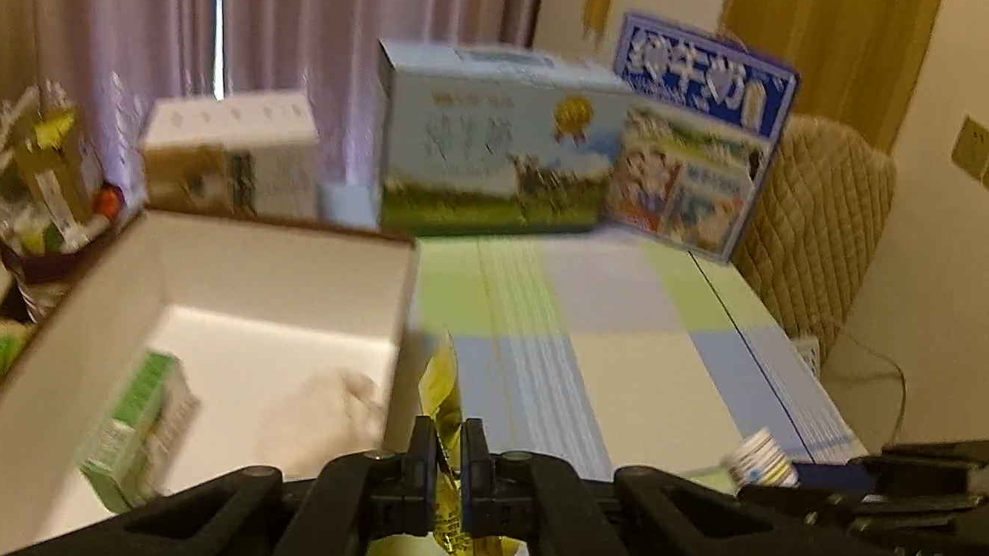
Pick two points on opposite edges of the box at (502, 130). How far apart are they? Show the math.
True span ≈ 20.9 cm
Edge pixels: (498, 231), (507, 47)
Span in the image = sqrt((507 - 498)^2 + (231 - 47)^2) = 184 px
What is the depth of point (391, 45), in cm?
54.5
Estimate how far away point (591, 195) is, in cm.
63.0
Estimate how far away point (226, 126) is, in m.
0.49
